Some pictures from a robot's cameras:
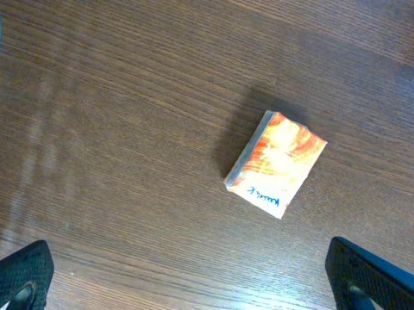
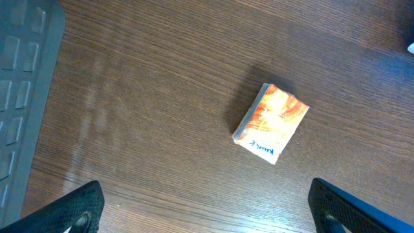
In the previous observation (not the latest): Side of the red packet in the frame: right.
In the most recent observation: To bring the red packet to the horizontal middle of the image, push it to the left.
